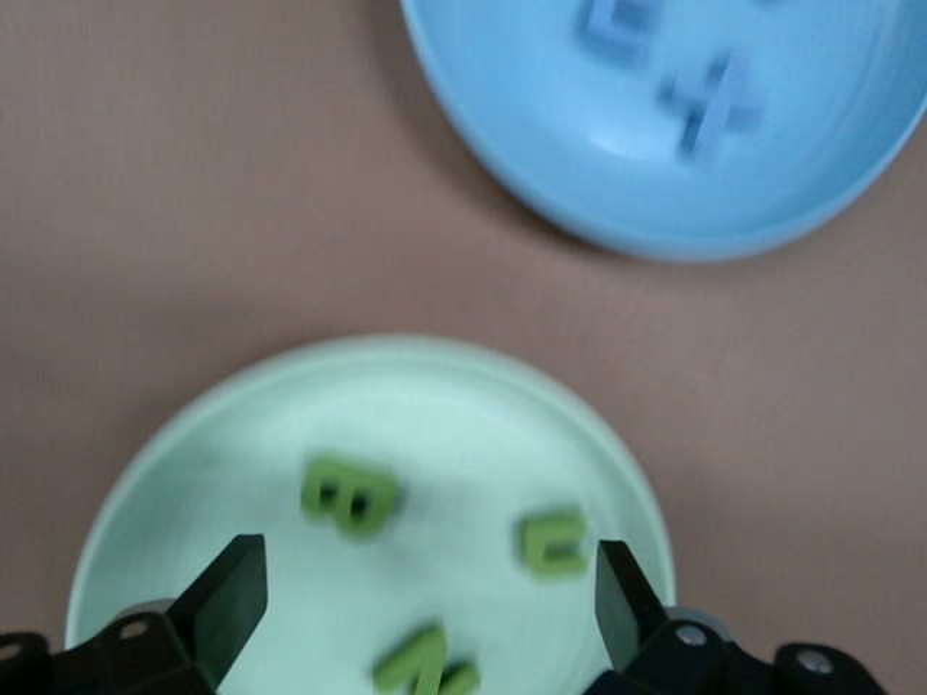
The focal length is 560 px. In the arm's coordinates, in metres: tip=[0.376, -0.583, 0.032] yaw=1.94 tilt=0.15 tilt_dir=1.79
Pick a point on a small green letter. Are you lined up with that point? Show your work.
Small green letter: at (345, 491)
Where the gripper would land: (423, 515)
Error right in the picture ≈ -0.026 m
Error up in the picture ≈ 0.012 m
Picture right, in the arm's axes = (cos(yaw), sin(yaw)) = (cos(1.94), sin(1.94)) = (-0.361, 0.933)
Picture up, in the arm's axes = (-sin(yaw), cos(yaw)) = (-0.933, -0.361)
Move = error right × picture right + error up × picture up = -0.026 × (-0.361, 0.933) + 0.012 × (-0.933, -0.361) = (-0.002, -0.029) m
Target = tip + move = (0.376, -0.583) + (-0.002, -0.029) = (0.374, -0.612) m
Length of the move = √((-0.002)² + (-0.029)²) = 0.029 m
Lined up (within 0.02 m)? 0.029 ≥ 0.02, so no
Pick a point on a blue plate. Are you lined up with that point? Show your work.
Blue plate: at (671, 129)
Where the gripper would land: (423, 515)
Error right in the picture ≈ 0.095 m
Error up in the picture ≈ 0.137 m
Picture right, in the arm's axes = (cos(yaw), sin(yaw)) = (cos(1.94), sin(1.94)) = (-0.361, 0.933)
Picture up, in the arm's axes = (-sin(yaw), cos(yaw)) = (-0.933, -0.361)
Move = error right × picture right + error up × picture up = 0.095 × (-0.361, 0.933) + 0.137 × (-0.933, -0.361) = (-0.162, 0.039) m
Target = tip + move = (0.376, -0.583) + (-0.162, 0.039) = (0.214, -0.544) m
Length of the move = √((-0.162)² + 0.039²) = 0.167 m
Lined up (within 0.02 m)? 0.167 ≥ 0.02, so no
